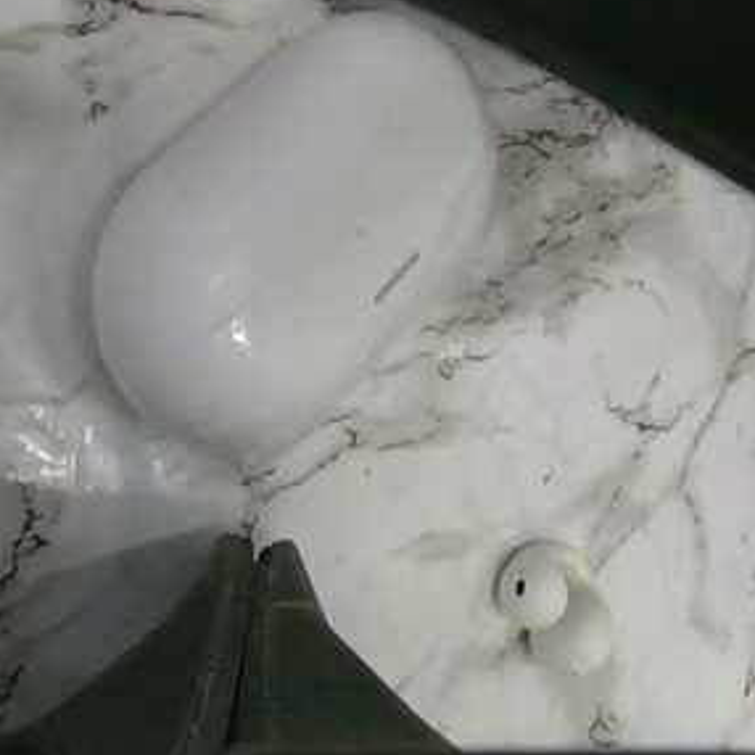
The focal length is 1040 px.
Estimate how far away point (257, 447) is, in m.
0.134
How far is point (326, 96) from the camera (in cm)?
12.7
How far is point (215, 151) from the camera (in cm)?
12.3
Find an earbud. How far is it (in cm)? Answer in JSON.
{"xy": [547, 595], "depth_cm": 19.0}
